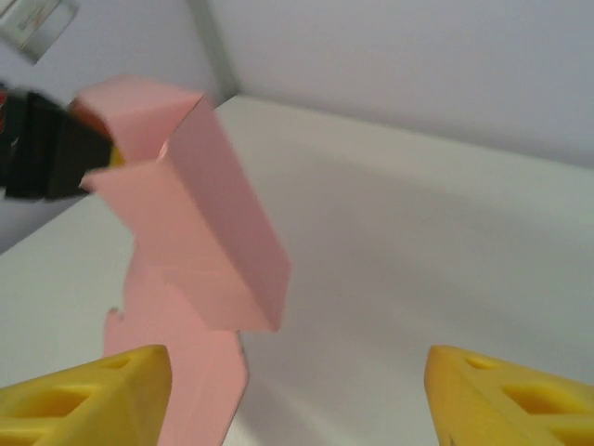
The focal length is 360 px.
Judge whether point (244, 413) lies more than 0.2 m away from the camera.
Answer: Yep
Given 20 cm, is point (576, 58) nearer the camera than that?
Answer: Nope
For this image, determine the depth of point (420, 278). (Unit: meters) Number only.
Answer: 0.406
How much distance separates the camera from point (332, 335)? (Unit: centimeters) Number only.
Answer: 38.2
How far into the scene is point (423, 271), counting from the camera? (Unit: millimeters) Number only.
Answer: 410
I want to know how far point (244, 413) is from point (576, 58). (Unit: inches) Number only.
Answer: 21.0
